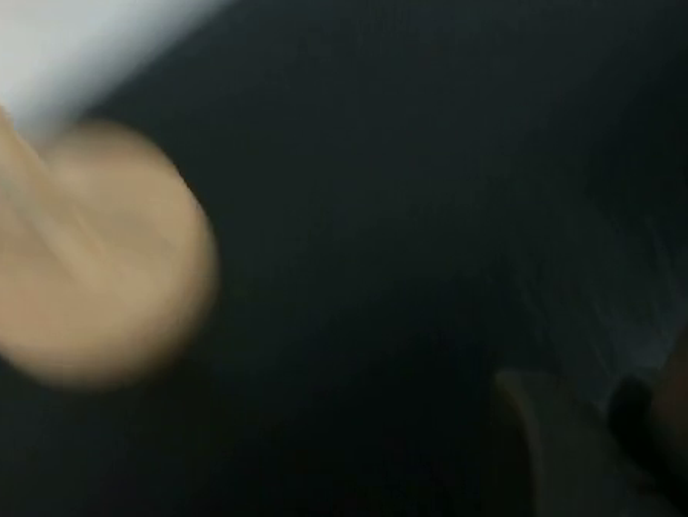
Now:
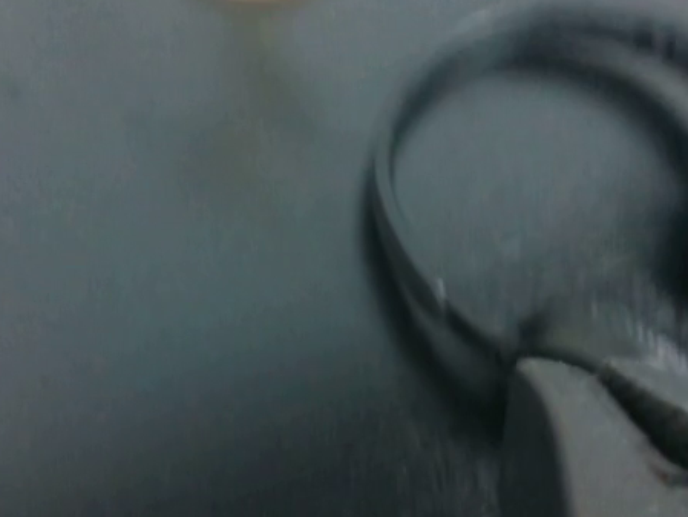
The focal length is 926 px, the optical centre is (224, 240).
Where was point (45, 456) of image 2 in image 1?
out of view
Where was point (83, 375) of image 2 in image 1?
out of view
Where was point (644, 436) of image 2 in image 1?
on the gripper
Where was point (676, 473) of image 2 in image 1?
on the gripper
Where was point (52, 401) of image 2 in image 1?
out of view
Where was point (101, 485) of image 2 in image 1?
out of view
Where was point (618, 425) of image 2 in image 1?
on the gripper
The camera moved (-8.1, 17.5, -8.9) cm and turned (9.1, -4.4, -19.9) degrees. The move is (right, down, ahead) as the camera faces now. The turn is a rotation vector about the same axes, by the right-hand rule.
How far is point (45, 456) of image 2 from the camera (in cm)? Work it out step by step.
In image 1: out of view, so can't triangulate
Depth ≈ 33.8 cm
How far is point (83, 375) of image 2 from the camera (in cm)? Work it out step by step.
In image 1: out of view, so can't triangulate
Depth ≈ 35.4 cm
